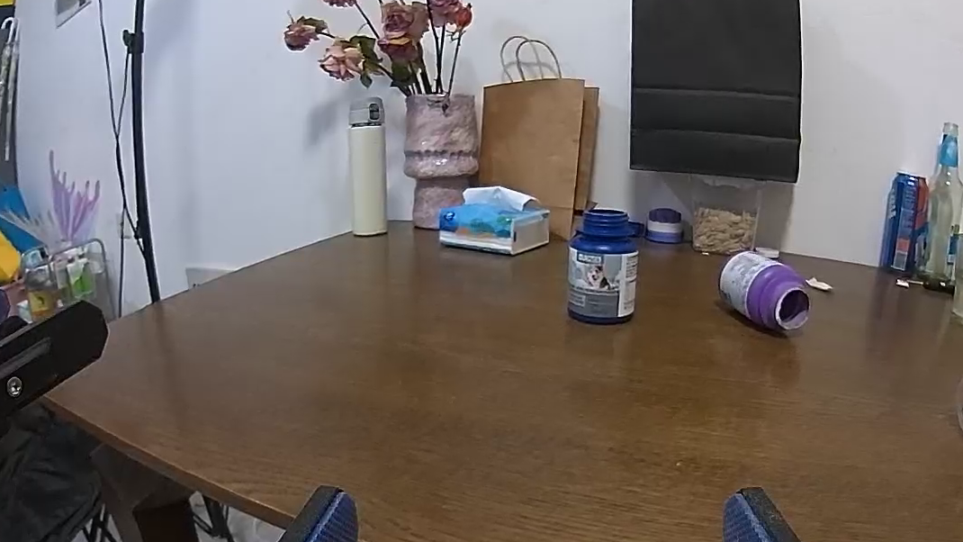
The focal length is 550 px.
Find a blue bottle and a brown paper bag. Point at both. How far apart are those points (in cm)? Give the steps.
Blue bottle: pixel (601, 251), depth ≈ 47.9 cm
Brown paper bag: pixel (541, 125), depth ≈ 85.4 cm
Gap across the image ≈ 27.6 cm
Depth gap = 85.4 − 47.9 = 37.5 cm
Total distance = √(gap across the image² + depth gap²) = √(27.6² + 37.5²) = 46.6 cm
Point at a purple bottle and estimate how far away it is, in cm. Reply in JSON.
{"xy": [761, 287], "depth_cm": 47.8}
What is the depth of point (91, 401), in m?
0.333
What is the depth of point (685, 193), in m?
0.888
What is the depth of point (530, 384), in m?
0.391
